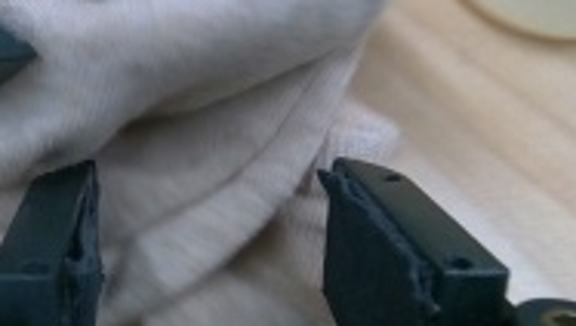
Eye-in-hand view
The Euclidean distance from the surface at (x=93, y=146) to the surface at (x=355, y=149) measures five centimetres.
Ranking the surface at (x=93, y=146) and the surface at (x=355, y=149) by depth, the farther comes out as the surface at (x=355, y=149).
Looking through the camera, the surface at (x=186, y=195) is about ten centimetres away.
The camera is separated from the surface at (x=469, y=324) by seven centimetres.
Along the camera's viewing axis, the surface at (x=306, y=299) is ten centimetres out.
